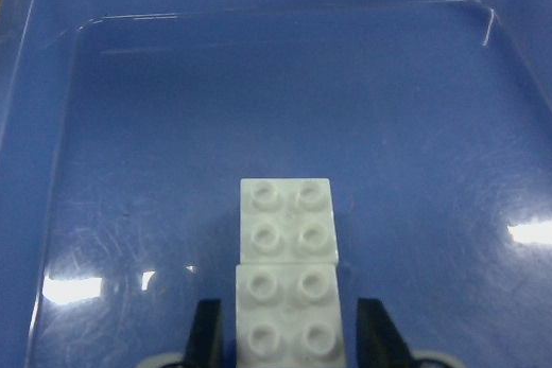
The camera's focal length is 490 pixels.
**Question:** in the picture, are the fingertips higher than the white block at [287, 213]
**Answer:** No.

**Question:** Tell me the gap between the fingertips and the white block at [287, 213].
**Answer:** 3.7cm, roughly.

